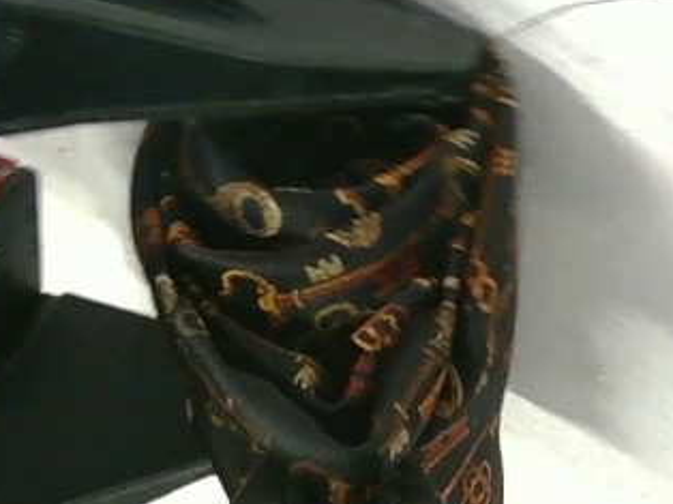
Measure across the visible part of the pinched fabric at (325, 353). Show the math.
Real size ~ 4.8 cm
Endpoints: (191, 382), (512, 315)
Size in the image = sqrt((512 - 191)**2 + (382 - 315)**2) = 328 px
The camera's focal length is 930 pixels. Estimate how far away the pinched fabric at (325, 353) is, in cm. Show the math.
Depth = focal length * real size / size in the image = 930 * 4.8 / 328 = 13.6 cm
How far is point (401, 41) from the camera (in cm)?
14.1
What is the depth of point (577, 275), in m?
0.173
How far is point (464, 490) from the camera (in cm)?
14.0
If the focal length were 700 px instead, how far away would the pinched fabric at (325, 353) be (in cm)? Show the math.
Depth = focal length * real size / size in the image = 700 * 4.8 / 328 = 10.2 cm
